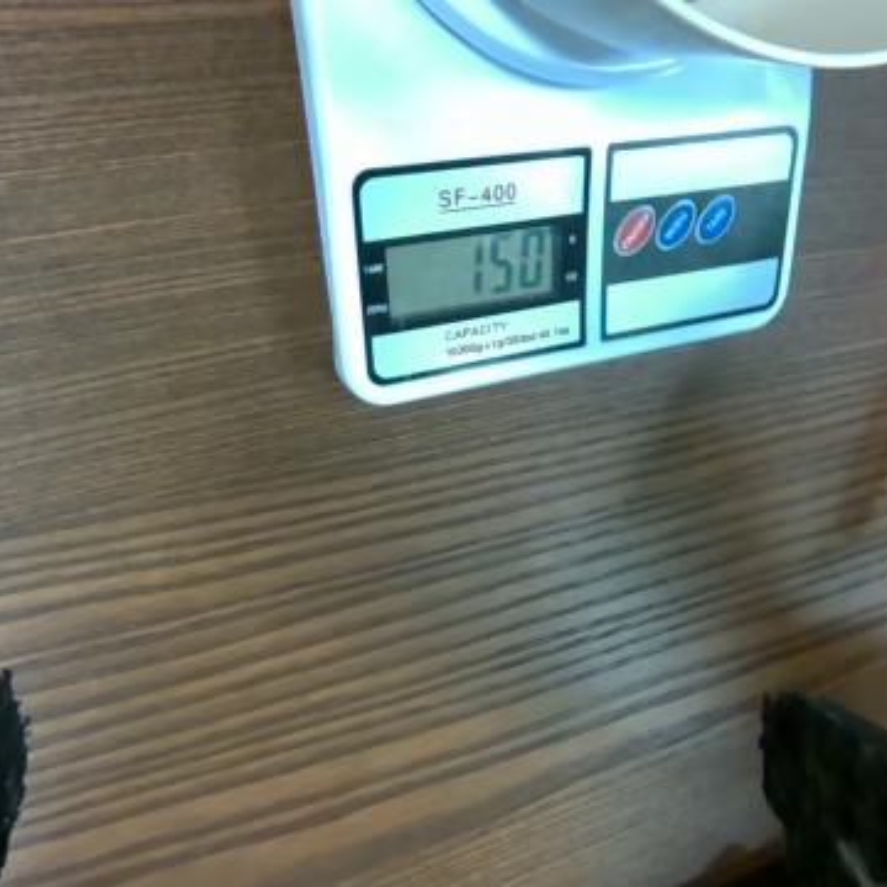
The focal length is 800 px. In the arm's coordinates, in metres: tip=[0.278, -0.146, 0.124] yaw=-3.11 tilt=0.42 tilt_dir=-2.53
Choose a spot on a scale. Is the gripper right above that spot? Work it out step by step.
Scale: at (555, 173)
Where the gripper would land: (236, 459)
Gap right in the picture ≈ 0.083 m
Gap up in the picture ≈ 0.077 m
Picture right, in the arm's axes = (cos(yaw), sin(yaw)) = (cos(-3.11), sin(-3.11)) = (-1.000, -0.032)
Picture up, in the arm's axes = (-sin(yaw), cos(yaw)) = (0.032, -1.000)
Move = gap right × picture right + gap up × picture up = 0.083 × (-1.000, -0.032) + 0.077 × (0.032, -1.000) = (-0.081, -0.080) m
New position = tip + move = (0.278, -0.146) + (-0.081, -0.080) = (0.197, -0.226) m
Distance to move = √((-0.081)² + (-0.080)²) = 0.114 m
Lined up (within 0.02 m)? 0.114 ≥ 0.02, so no
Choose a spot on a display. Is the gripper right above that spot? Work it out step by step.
Display: at (486, 269)
Where the gripper would land: (236, 459)
Gap right in the picture ≈ 0.066 m
Gap up in the picture ≈ 0.052 m
Picture right, in the arm's axes = (cos(yaw), sin(yaw)) = (cos(-3.11), sin(-3.11)) = (-1.000, -0.032)
Picture up, in the arm's axes = (-sin(yaw), cos(yaw)) = (0.032, -1.000)
Move = gap right × picture right + gap up × picture up = 0.066 × (-1.000, -0.032) + 0.052 × (0.032, -1.000) = (-0.064, -0.054) m
New position = tip + move = (0.278, -0.146) + (-0.064, -0.054) = (0.214, -0.200) m
Distance to move = √((-0.064)² + (-0.054)²) = 0.084 m
Lined up (within 0.02 m)? 0.084 ≥ 0.02, so no
